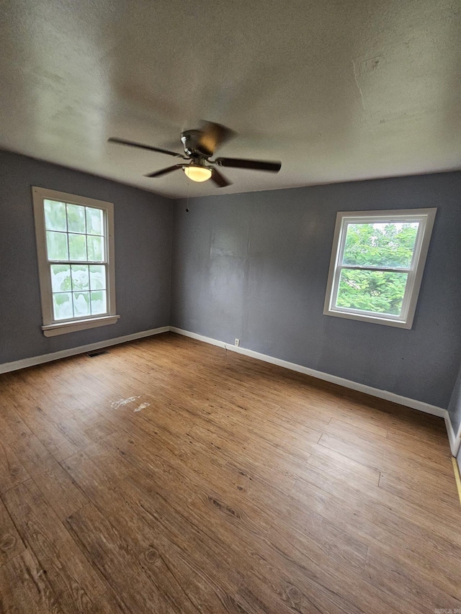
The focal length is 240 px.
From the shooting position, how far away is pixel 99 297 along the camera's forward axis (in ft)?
12.4

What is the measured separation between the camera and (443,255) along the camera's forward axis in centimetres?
245

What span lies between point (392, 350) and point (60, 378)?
12.6 feet

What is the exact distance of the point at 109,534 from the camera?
1306 millimetres

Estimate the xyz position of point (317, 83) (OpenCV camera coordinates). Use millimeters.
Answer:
(471, -1216, 1327)

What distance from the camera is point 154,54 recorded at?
1.22m

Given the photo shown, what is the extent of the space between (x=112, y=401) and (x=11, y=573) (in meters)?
1.43

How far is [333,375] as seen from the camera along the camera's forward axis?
10.5ft

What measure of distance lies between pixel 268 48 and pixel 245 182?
2087mm

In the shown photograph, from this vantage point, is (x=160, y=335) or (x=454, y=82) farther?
(x=160, y=335)

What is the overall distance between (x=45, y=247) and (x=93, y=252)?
619mm

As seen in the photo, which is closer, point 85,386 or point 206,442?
point 206,442

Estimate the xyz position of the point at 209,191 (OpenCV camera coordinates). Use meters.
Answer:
(-0.33, -1.80, 3.79)

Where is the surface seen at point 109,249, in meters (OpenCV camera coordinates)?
(-1.83, -0.87, 3.71)

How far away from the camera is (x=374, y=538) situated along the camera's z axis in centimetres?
138

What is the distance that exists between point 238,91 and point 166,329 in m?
4.15

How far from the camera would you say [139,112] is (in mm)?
1732

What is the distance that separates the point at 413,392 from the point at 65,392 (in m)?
3.79

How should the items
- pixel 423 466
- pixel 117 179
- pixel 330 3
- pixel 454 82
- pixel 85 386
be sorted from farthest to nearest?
pixel 117 179, pixel 85 386, pixel 423 466, pixel 454 82, pixel 330 3

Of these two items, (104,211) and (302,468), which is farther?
(104,211)

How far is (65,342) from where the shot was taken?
11.3 ft

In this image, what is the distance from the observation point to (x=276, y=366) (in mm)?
3627

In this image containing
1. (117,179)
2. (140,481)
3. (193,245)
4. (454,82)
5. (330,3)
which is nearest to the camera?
(330,3)
